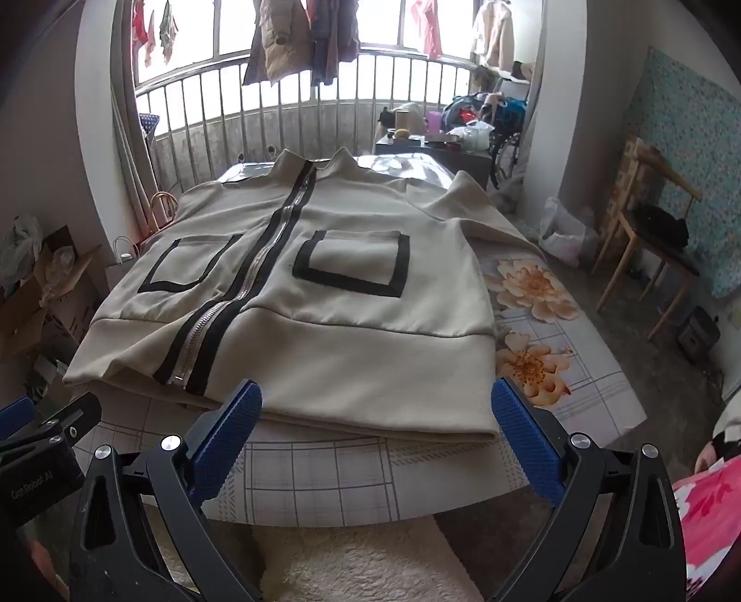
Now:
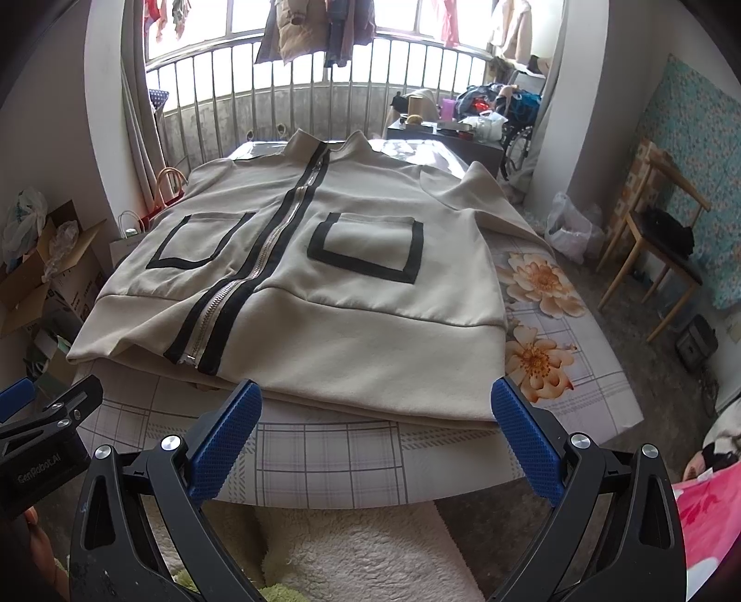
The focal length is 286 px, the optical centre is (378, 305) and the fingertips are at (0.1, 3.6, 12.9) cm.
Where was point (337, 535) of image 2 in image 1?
[331, 553]
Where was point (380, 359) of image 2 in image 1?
[366, 375]
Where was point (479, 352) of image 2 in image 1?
[468, 363]
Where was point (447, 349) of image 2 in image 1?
[434, 361]
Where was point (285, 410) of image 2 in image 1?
[272, 429]
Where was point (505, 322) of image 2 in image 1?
[494, 331]
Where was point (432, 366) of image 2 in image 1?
[420, 380]
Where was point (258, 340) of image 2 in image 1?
[243, 360]
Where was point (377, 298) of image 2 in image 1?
[362, 313]
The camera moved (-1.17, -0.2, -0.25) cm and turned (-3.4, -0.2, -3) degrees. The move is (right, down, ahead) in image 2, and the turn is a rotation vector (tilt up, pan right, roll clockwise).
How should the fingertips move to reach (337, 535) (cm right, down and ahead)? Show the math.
In image 1: (331, 553)
Lens distortion: too large to triangulate
Depth by eye ≈ 14.1 cm
Right of the camera ≈ -2.7 cm
Down from the camera ≈ 15.1 cm
From the fingertips = (right, down, depth) − fingertips = (-2.7, 15.1, 14.1) − (0.1, 3.6, 12.9) = (-2.8, 11.5, 1.2) cm
If I closed now, would that point be between the fingertips? no
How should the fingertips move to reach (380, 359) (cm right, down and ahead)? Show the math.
In image 1: (366, 375)
Lens distortion: too large to triangulate
Depth by eye ≈ 20.8 cm
Right of the camera = (x − centre x) × depth ÷ focal length = (380 − 378) × 20.8 ÷ 286 = 0.1 cm
Down from the camera = (y − centre y) × depth ÷ focal length = (359 − 305) × 20.8 ÷ 286 = 3.9 cm
From the fingertips = (right, down, depth) − fingertips = (0.1, 3.9, 20.8) − (0.1, 3.6, 12.9) = (0.0, 0.3, 7.9) cm
If I closed now, would that point be between the fingertips? no
